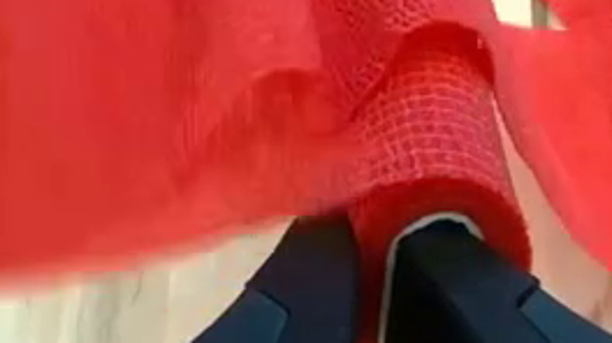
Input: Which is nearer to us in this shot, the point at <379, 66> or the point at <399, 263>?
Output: the point at <399, 263>
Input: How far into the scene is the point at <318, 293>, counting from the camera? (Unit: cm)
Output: about 7.4 centimetres
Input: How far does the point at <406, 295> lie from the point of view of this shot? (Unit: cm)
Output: about 8.6 centimetres
